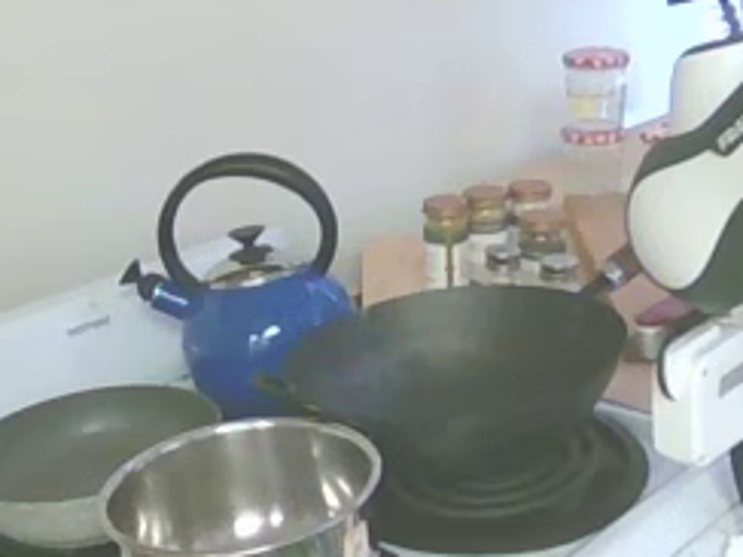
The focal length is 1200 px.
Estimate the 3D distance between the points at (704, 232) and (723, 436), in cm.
19.7
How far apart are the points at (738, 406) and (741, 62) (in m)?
0.218
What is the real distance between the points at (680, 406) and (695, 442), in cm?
2.5
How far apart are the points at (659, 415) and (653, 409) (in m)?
0.006
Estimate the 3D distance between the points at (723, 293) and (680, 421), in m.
0.140
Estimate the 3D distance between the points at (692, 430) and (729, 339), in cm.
6.3
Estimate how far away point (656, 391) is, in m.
0.757
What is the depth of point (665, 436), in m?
0.760
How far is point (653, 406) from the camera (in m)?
0.762
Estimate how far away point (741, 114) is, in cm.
58.0
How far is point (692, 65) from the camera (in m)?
0.723
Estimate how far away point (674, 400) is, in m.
0.747
